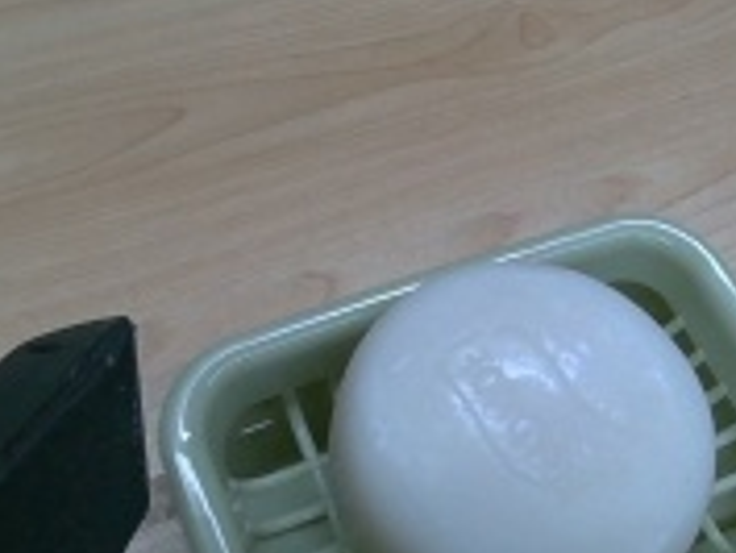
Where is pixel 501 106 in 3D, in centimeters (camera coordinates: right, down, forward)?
(3.7, -4.7, 25.1)

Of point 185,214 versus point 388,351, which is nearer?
point 388,351

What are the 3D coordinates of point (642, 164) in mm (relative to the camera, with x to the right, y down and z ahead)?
(75, -30, 244)

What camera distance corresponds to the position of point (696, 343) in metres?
0.191

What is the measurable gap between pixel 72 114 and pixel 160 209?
39mm

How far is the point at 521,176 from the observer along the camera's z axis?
239 mm

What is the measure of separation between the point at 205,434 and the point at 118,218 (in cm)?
8.0

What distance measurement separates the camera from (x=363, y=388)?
0.488 feet

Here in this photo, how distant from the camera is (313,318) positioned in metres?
0.177

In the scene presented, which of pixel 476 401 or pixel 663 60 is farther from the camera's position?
pixel 663 60

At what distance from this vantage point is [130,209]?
226 mm

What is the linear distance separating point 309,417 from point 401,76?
113mm

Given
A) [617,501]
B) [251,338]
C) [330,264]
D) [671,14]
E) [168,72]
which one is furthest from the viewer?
[671,14]

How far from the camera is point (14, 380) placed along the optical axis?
82mm

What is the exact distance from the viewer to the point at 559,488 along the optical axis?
0.461ft

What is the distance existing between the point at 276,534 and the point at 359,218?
88 millimetres

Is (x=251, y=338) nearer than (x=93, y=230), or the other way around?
(x=251, y=338)

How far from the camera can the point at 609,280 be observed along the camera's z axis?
198mm

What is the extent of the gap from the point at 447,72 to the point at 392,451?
14.3 centimetres

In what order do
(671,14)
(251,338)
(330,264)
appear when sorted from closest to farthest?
(251,338) < (330,264) < (671,14)

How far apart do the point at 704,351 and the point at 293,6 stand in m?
0.153

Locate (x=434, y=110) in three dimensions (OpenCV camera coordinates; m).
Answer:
(0.019, -0.045, 0.249)

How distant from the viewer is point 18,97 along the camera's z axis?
0.241 meters
